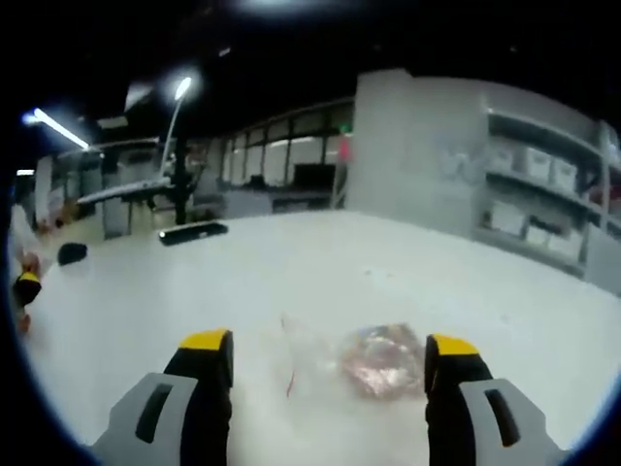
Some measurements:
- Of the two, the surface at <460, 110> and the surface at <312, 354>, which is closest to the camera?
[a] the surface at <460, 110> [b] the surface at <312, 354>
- b
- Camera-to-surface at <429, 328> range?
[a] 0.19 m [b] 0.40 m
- a
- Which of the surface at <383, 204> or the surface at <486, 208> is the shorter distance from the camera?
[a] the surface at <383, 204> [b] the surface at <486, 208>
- b
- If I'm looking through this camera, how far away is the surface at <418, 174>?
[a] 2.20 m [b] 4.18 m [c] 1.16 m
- a
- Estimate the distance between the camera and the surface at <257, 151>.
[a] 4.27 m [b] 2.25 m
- a
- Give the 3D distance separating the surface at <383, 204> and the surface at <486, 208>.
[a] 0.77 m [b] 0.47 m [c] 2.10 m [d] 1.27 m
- d
